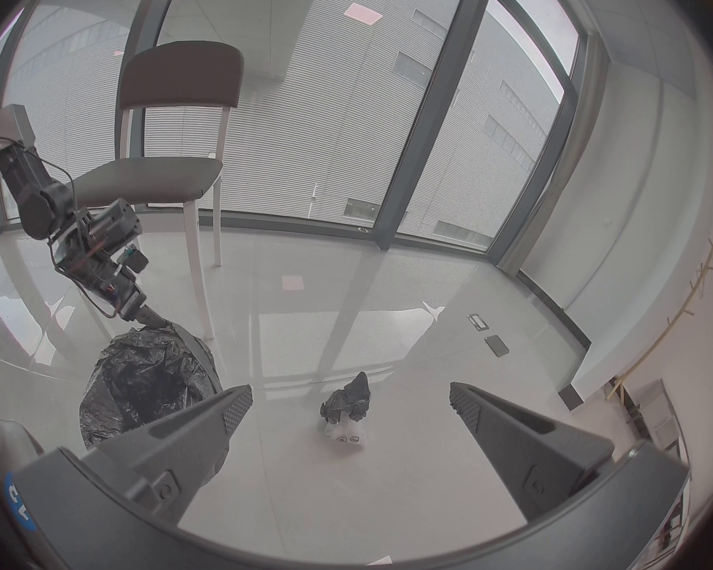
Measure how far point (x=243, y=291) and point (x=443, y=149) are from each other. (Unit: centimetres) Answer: 142.8
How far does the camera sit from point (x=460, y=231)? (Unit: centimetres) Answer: 175.5
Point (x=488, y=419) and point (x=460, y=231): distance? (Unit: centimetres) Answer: 197.6
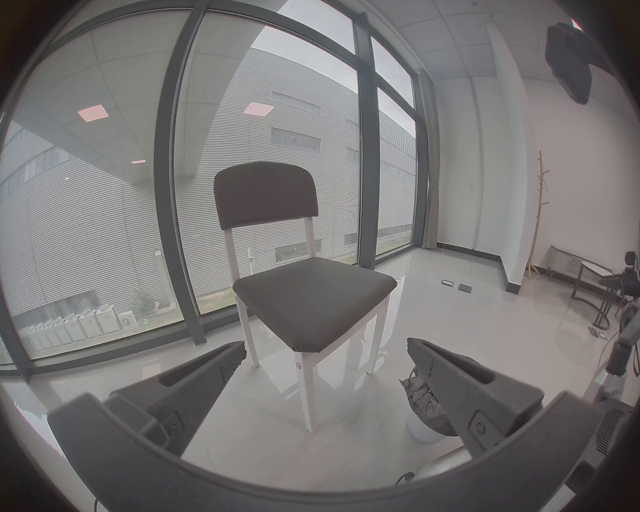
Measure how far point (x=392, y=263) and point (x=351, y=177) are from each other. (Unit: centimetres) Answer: 106.8
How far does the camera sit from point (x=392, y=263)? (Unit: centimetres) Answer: 191.7
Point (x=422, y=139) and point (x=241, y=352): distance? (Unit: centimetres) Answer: 314.8
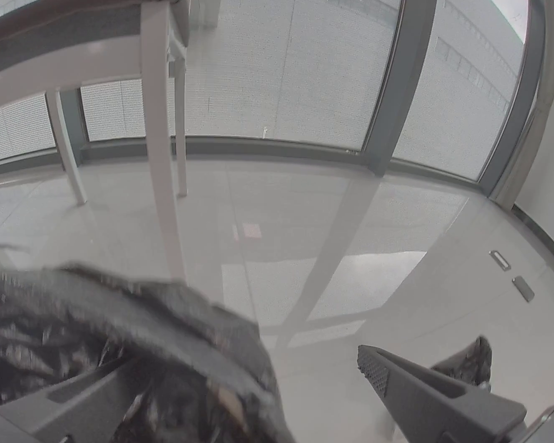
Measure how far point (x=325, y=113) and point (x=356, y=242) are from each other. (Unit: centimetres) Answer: 73.8
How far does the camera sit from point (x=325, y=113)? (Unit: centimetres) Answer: 103.3
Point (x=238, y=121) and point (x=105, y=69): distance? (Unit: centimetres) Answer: 86.7
